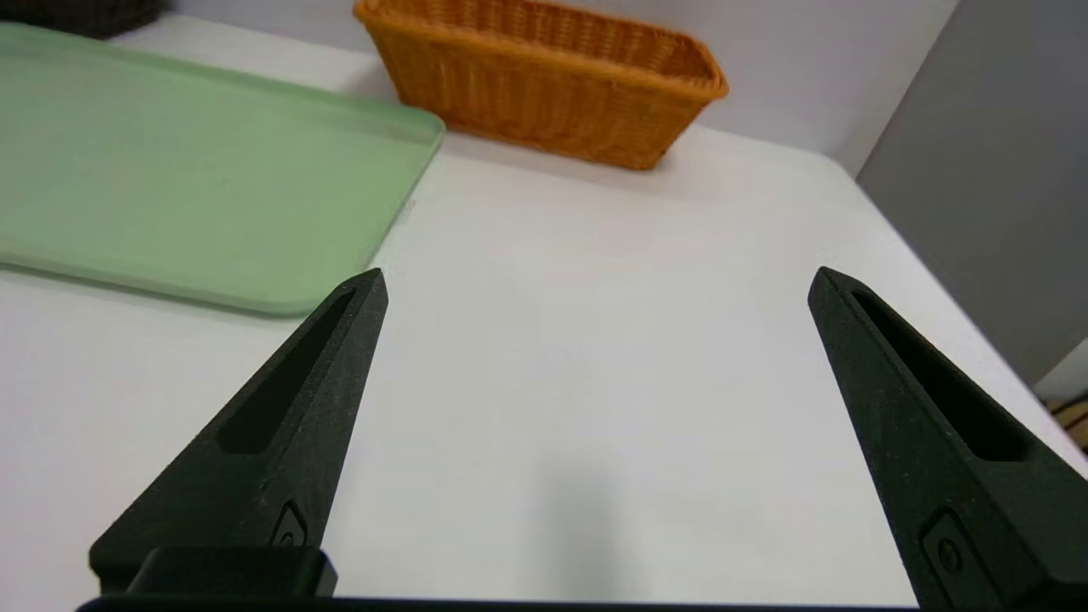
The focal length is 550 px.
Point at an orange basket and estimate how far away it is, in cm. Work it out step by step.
Position in the image: (541, 75)
Opposite edges: (372, 38), (700, 110)
Size in the image = √((700 - 372)² + (110 - 38)²) = 336 px
True size ≈ 25.1 cm
Distance from the camera = focal length × true size / size in the image = 550 × 25.1 / 336 = 41.1 cm
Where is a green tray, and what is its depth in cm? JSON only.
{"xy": [206, 184], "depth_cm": 33.7}
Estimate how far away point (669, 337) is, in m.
0.31
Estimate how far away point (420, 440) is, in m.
0.23
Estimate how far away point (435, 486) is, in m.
0.21
